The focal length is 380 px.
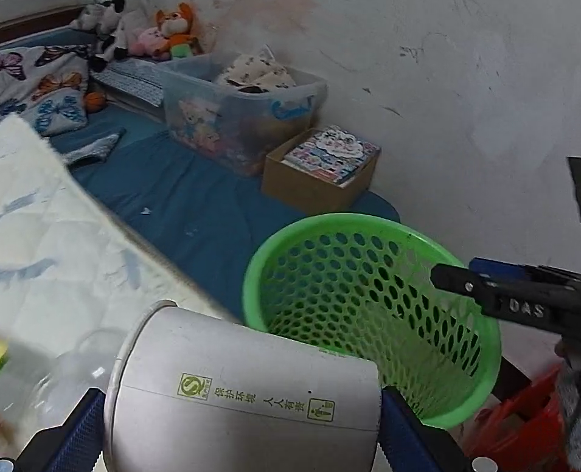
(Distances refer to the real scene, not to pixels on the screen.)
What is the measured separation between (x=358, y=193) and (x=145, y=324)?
0.912 metres

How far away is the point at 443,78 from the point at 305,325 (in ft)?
2.244

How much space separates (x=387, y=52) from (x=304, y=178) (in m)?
0.411

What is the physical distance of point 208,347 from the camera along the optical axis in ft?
0.345

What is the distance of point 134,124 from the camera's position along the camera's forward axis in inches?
47.54

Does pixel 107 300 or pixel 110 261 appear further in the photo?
pixel 110 261

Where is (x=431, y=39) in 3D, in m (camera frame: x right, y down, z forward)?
(0.350, -0.481, 0.773)

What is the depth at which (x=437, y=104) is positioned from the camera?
84.3 centimetres

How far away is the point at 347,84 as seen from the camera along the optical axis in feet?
3.227

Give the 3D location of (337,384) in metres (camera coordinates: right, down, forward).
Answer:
(0.015, 0.045, 0.108)

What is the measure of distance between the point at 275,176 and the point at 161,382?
820mm

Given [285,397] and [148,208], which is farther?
[148,208]

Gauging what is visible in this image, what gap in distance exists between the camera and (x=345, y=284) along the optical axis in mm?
496

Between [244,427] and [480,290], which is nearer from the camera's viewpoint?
[244,427]

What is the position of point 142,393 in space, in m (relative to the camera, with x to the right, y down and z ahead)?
(-0.041, 0.043, 0.091)

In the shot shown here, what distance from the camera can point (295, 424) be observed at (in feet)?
0.320

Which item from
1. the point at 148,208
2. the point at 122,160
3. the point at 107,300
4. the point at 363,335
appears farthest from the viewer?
the point at 122,160

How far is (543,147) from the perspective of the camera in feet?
2.306

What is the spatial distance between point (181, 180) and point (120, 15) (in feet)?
3.033

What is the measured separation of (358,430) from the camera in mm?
101

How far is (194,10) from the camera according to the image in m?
1.197

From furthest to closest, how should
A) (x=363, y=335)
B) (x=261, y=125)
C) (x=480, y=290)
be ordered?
(x=261, y=125) > (x=363, y=335) > (x=480, y=290)
